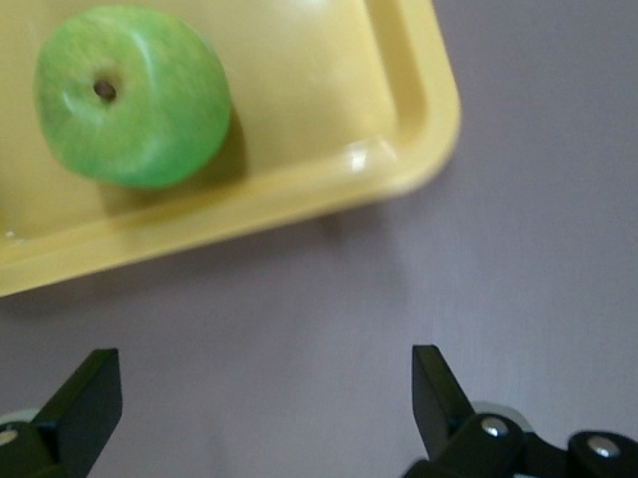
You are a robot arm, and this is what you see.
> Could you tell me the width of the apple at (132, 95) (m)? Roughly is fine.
0.08
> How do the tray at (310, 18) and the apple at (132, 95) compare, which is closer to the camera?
apple
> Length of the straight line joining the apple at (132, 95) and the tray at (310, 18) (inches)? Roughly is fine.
4
